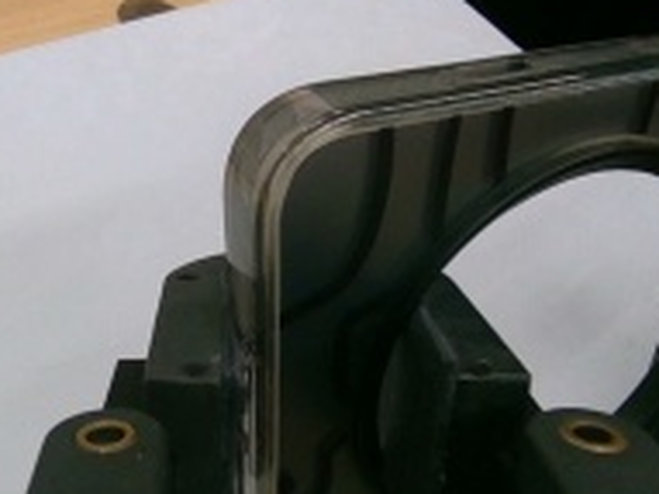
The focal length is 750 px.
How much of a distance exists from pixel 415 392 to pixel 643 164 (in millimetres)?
33

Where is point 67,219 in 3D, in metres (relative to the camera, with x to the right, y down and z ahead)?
(-0.128, -0.014, 0.354)

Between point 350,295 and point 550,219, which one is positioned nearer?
point 350,295

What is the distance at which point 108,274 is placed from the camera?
34.3 cm

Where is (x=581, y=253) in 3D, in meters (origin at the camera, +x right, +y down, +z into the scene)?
(0.153, 0.006, 0.488)

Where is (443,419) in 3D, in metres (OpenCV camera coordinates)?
(0.011, 0.017, 0.075)

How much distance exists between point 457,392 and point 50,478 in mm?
39

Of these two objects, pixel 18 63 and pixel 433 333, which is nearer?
pixel 433 333

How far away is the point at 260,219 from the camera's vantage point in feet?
0.225

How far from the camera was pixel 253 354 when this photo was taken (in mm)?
75

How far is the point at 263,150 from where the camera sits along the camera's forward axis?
0.069m

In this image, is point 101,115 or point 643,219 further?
point 643,219

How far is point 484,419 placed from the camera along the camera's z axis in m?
0.075

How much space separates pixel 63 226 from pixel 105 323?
0.057 m

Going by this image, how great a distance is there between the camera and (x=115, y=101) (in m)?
0.416

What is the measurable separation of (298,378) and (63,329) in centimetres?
26.5

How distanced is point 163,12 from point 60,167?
194 millimetres

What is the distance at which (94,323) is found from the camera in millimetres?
323

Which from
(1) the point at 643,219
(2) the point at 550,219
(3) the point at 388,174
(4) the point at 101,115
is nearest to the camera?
(3) the point at 388,174

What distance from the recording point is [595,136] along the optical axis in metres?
0.078

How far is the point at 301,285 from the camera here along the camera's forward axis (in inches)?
2.87

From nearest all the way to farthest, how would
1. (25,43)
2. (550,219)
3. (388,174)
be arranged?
(388,174) → (25,43) → (550,219)

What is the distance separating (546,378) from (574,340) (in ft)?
0.125
